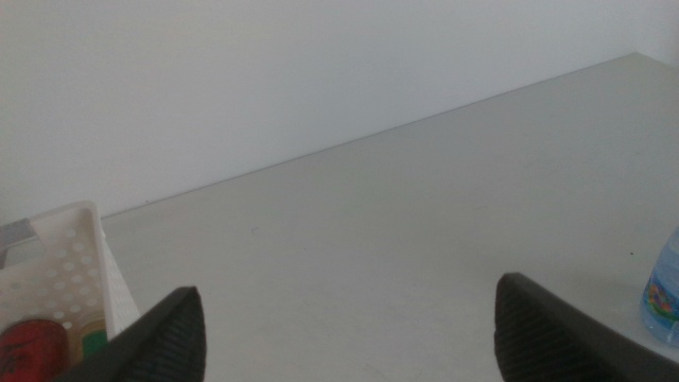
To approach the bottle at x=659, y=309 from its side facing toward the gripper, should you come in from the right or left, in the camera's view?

left

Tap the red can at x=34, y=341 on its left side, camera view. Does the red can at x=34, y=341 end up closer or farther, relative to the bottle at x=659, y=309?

closer

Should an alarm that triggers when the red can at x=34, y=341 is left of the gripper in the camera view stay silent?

no

